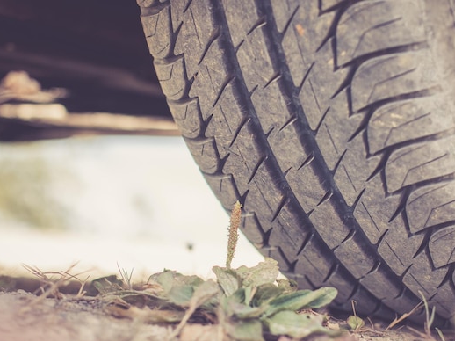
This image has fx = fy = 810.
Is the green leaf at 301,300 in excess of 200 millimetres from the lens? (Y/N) Y
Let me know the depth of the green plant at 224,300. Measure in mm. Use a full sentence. The distance between the camera and the green plant at 224,300 comes out to 514 millimetres.
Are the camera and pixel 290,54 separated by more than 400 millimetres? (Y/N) Y
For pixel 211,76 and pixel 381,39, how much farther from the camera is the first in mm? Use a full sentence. Depth-wise, pixel 211,76 exceeds pixel 381,39 by 77 millimetres.
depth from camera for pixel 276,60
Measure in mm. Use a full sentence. From where the picture was taken, pixel 276,60 is about 548 millimetres away.
